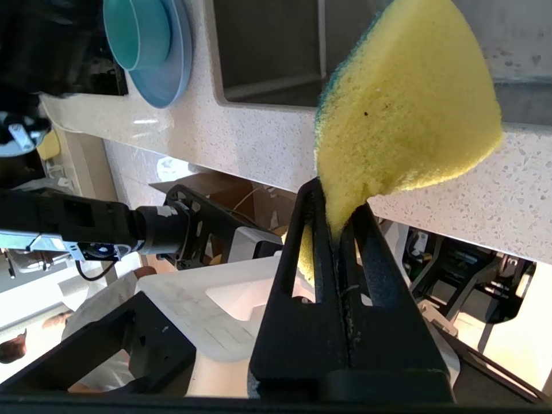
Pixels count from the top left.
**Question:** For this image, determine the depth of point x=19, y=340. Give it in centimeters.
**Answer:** ~334.5 centimeters

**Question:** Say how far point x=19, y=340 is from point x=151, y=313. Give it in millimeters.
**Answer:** ~3840 millimeters

